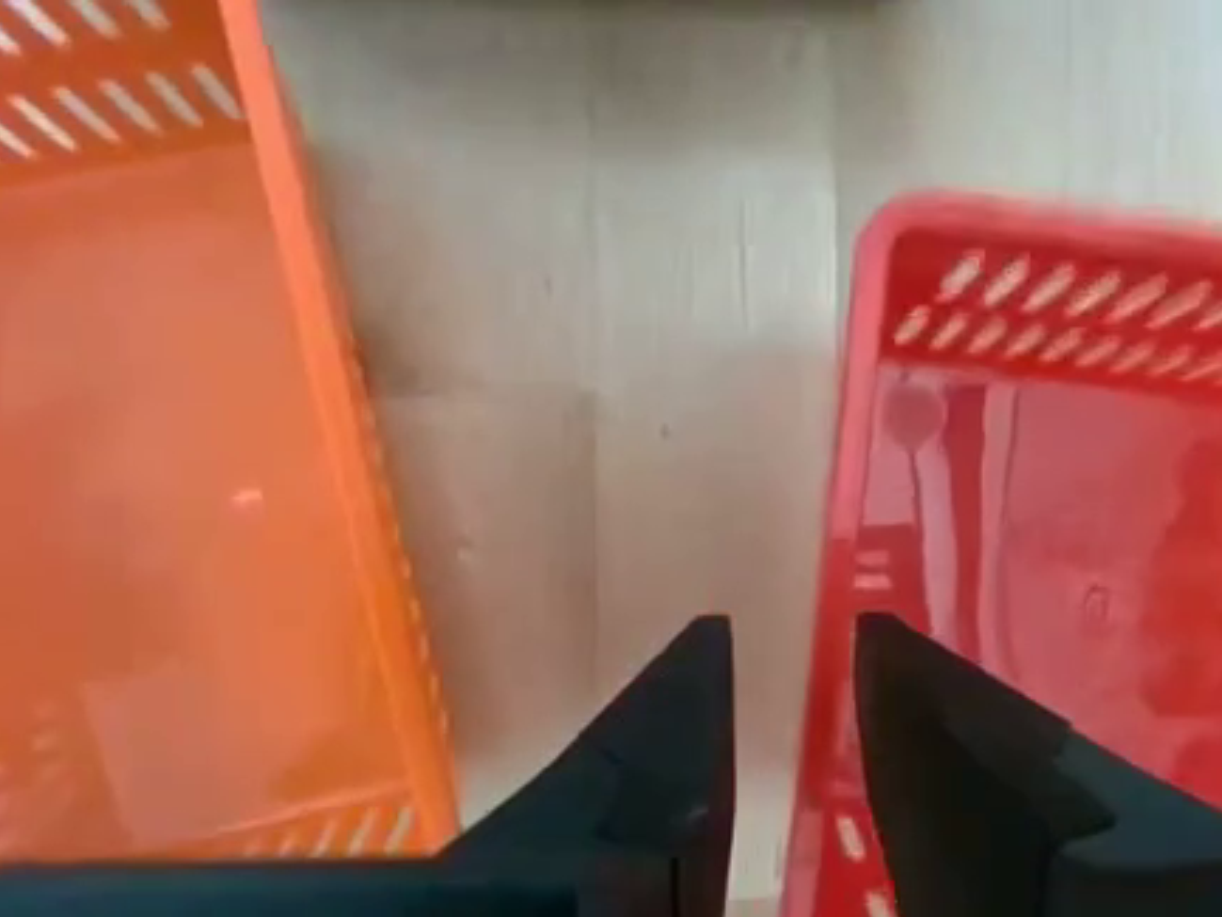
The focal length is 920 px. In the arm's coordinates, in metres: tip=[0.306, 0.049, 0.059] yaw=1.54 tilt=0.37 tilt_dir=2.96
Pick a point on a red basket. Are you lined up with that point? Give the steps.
Red basket: at (1198, 565)
Where the gripper would land: (744, 613)
Offset right in the image ≈ 0.090 m
Offset up in the image ≈ 0.009 m
Image right, in the arm's axes = (cos(yaw), sin(yaw)) = (cos(1.54), sin(1.54)) = (0.031, 1.000)
Image up, in the arm's axes = (-sin(yaw), cos(yaw)) = (-1.000, 0.031)
Move = offset right · image right + offset up · image up = 0.090 · (0.031, 1.000) + 0.009 · (-1.000, 0.031) = (-0.006, 0.090) m
Goal = tip + move = (0.306, 0.049) + (-0.006, 0.090) = (0.300, 0.139) m
Distance to move = √((-0.006)² + 0.090²) = 0.090 m
Lined up (within 0.02 m)? 0.090 ≥ 0.02, so no
